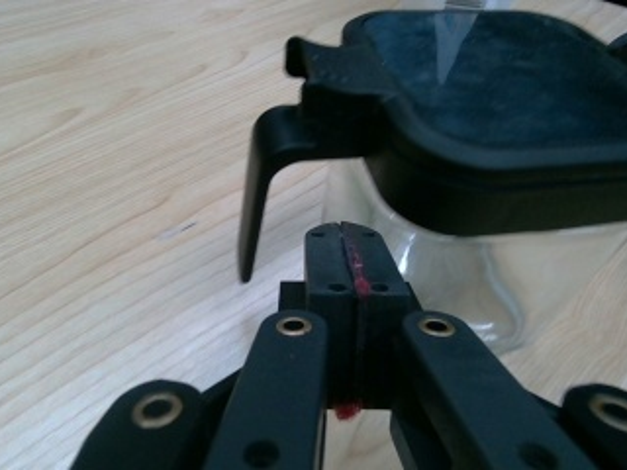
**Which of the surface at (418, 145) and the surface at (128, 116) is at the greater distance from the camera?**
The surface at (128, 116).

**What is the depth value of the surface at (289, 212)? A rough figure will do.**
19 cm.

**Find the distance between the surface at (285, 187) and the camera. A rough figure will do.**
20 cm.

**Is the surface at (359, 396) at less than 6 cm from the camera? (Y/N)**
N.

